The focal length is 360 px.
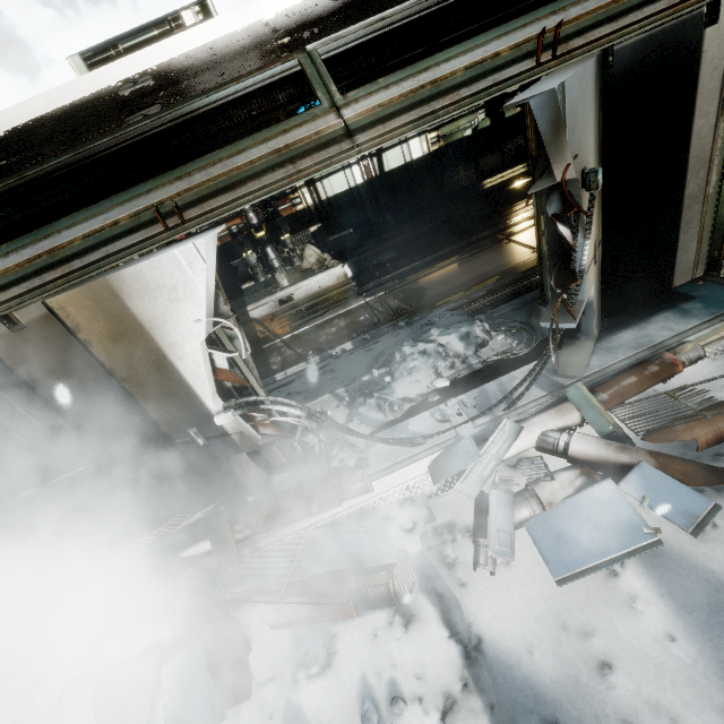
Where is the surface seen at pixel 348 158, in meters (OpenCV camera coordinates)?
(-0.11, -1.68, 2.99)

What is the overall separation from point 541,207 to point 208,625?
507 cm

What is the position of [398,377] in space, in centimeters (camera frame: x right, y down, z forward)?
(49, 20, 482)

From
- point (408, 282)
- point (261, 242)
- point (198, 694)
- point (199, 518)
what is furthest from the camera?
point (261, 242)

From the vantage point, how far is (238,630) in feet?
10.3

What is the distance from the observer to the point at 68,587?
3.86m

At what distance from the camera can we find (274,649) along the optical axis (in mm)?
2975

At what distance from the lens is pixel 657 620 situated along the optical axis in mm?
2453

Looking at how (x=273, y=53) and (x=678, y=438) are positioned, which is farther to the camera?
(x=273, y=53)

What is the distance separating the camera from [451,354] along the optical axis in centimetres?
469

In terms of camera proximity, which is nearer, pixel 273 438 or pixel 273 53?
pixel 273 438

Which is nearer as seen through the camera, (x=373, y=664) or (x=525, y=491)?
(x=373, y=664)

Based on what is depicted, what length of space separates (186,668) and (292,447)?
206 cm

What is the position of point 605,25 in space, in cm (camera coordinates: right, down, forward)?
(211, -291, 313)

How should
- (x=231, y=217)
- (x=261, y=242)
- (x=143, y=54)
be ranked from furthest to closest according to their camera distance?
(x=231, y=217) > (x=261, y=242) > (x=143, y=54)

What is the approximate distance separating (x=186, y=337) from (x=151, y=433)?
1665mm

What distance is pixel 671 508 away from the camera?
2668 millimetres

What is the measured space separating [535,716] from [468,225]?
9.71 metres

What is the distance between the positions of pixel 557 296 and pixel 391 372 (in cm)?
225

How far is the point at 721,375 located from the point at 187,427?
16.4ft

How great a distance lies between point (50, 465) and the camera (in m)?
3.48

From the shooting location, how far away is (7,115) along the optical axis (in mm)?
4504

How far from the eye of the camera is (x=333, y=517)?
3.69m
